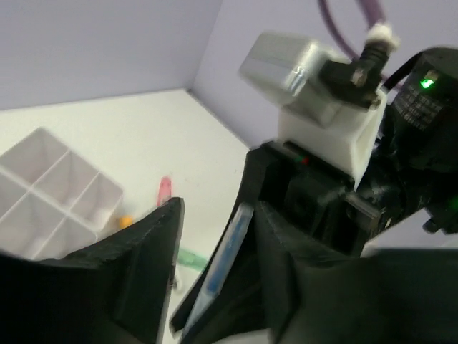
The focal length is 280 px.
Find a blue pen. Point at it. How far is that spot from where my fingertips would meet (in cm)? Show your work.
Where the fingertips would meet: at (217, 206), depth: about 14.9 cm
Blue pen: at (231, 243), depth: about 15.7 cm
Ahead = object depth - fingertip depth = 15.7 - 14.9 = 0.8 cm
Right of the fingertips: about 0.7 cm
Down from the fingertips: about 2.2 cm
Total distance = sqrt(ahead^2 + right^2 + down^2) = sqrt(0.8^2 + 0.7^2 + 2.2^2) = 2.4 cm
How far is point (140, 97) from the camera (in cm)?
82.0
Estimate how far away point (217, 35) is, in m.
0.84
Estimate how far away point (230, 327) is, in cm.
16.8
